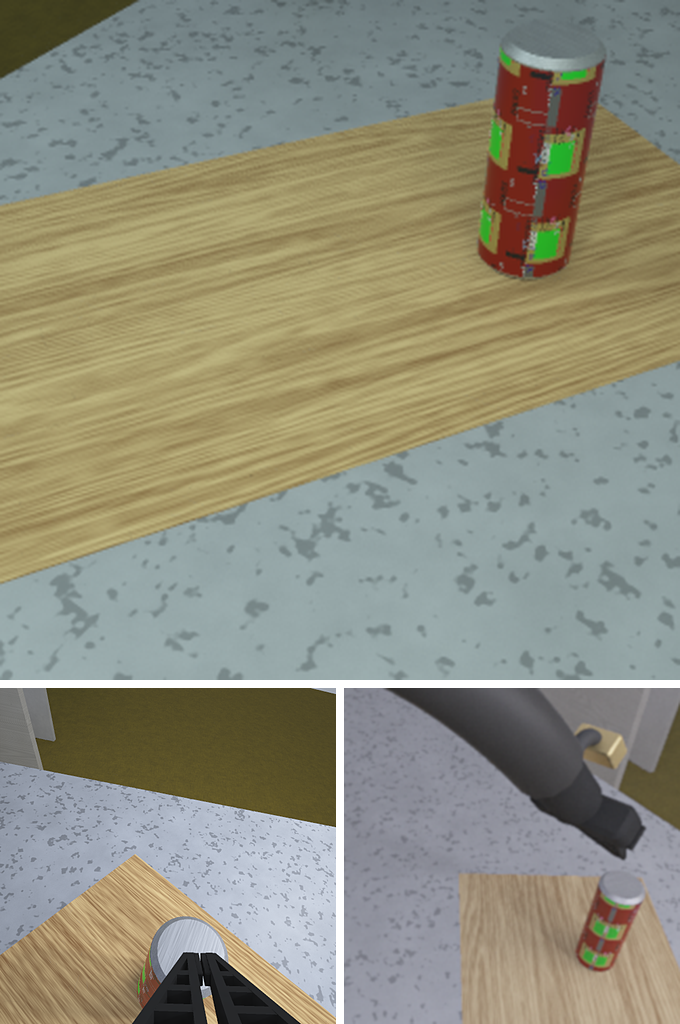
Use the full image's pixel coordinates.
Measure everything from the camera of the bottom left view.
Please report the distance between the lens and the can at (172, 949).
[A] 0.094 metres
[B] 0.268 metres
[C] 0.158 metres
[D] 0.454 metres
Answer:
[C]
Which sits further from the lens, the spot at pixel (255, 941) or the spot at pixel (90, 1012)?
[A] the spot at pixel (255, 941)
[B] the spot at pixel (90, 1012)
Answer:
[A]
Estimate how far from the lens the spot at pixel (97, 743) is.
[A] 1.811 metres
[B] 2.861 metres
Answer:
[A]
